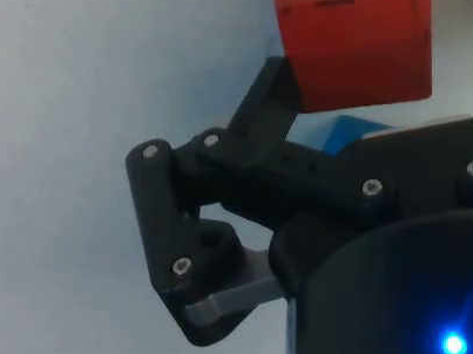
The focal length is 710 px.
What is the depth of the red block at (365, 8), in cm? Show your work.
Physical size ≈ 4.6 cm
Opposite edges: (278, 19), (431, 1)
Size in the image = √((431 - 278)² + (19 - 1)²) = 154 px
Distance = focal length · physical size / size in the image = 710 · 4.6 / 154 = 21.2 cm
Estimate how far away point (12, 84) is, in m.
0.310
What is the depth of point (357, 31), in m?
0.218
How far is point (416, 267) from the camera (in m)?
0.113
